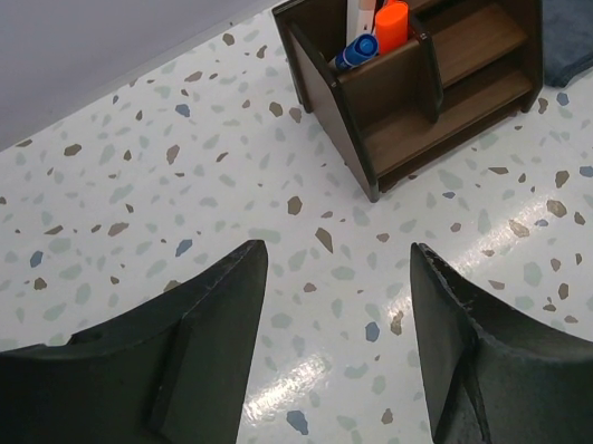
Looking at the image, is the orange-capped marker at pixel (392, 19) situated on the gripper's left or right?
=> right
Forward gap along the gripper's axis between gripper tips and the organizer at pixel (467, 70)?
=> about 22.4 cm
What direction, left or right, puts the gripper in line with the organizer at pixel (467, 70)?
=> right
